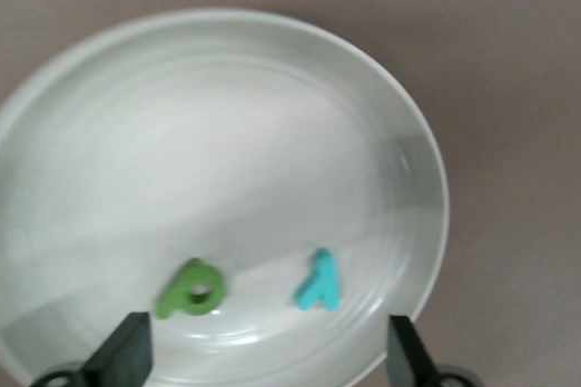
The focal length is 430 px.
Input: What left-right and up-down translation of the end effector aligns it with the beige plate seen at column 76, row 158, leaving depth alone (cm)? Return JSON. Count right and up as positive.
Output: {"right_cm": -8, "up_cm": 6}
